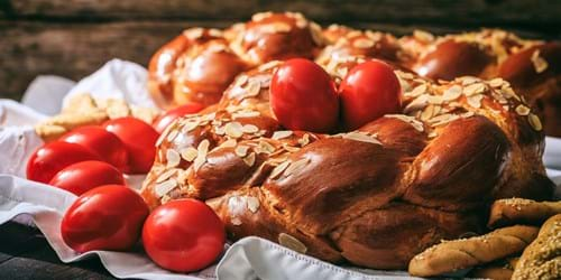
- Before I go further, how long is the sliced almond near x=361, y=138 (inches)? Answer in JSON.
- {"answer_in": 0.9}
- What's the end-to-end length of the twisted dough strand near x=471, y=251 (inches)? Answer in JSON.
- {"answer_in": 3.2}
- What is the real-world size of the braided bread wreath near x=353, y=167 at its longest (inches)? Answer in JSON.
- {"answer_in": 9.5}
